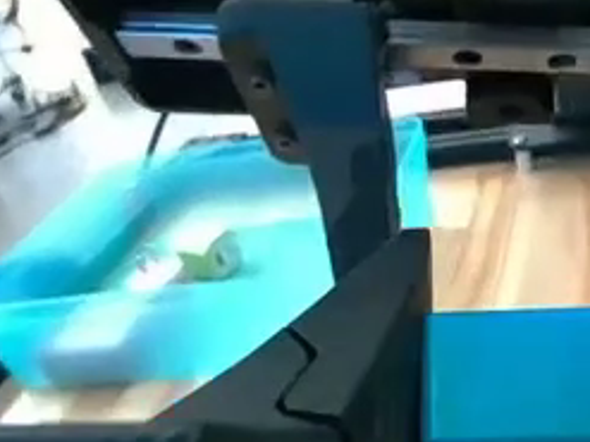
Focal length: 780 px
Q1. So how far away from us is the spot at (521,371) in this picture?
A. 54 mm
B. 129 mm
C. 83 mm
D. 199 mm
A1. C

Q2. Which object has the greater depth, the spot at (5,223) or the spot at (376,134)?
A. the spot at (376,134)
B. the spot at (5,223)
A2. B

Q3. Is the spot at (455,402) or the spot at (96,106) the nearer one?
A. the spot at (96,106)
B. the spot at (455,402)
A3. B

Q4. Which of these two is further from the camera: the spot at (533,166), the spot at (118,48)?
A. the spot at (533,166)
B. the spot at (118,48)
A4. A

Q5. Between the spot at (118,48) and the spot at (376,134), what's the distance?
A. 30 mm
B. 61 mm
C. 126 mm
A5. B

